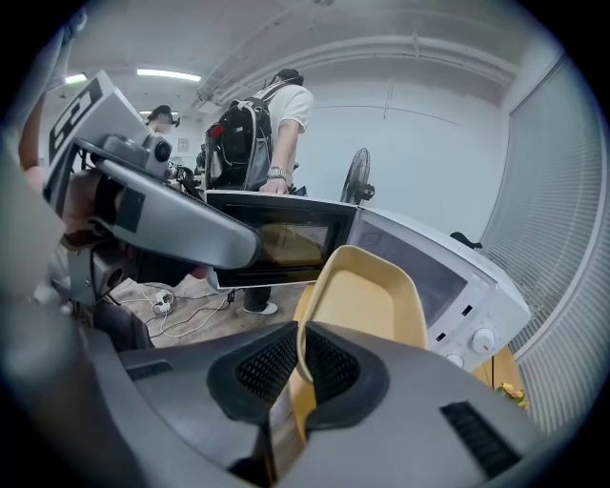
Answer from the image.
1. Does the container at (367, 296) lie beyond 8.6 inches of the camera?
no
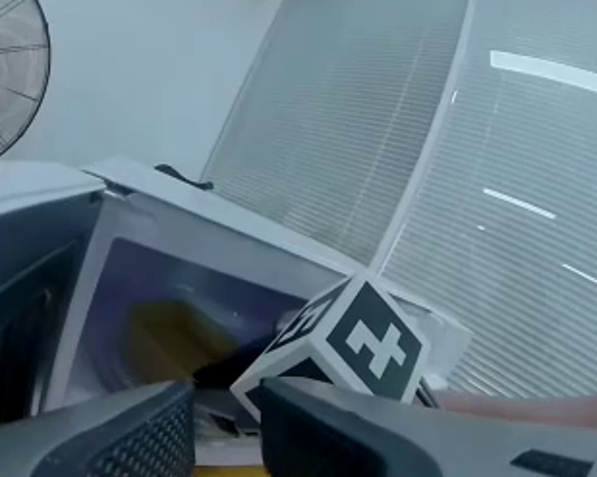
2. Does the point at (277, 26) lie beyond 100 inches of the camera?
no
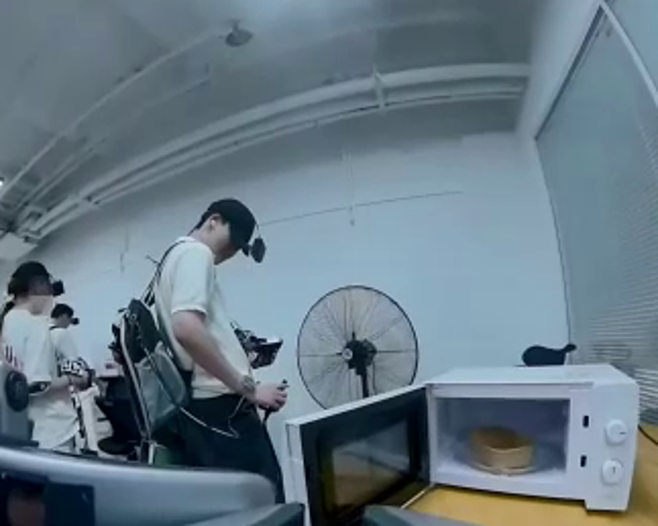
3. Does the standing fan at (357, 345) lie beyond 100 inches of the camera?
no
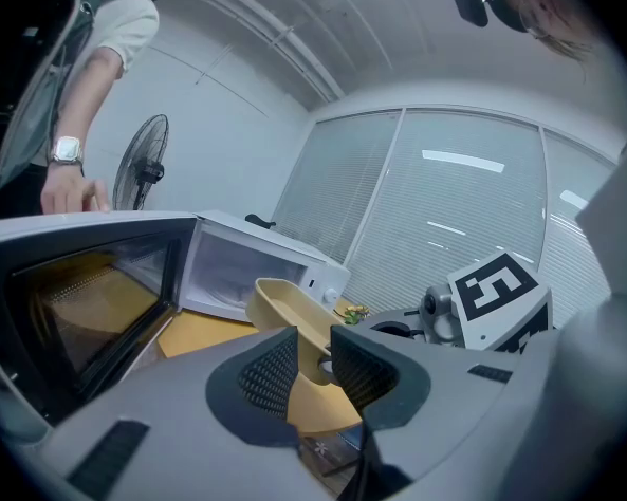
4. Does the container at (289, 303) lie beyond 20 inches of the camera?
no
